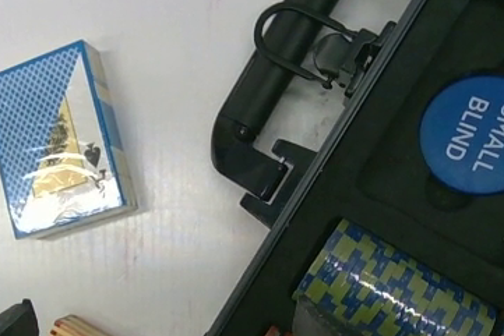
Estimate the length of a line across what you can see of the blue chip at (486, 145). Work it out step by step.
Real size: about 4.9 cm
Opposite edges: (486, 75), (486, 194)
Apparent size = 194 - 75 = 119 px
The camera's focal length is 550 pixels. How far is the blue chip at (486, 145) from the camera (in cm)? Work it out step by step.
Distance = focal length * real size / apparent size = 550 * 4.9 / 119 = 22.6 cm
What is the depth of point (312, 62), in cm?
26.3
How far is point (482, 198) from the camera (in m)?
0.22
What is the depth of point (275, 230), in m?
0.23
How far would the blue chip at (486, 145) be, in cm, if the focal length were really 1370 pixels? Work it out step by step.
Distance = focal length * real size / apparent size = 1370 * 4.9 / 119 = 56.4 cm
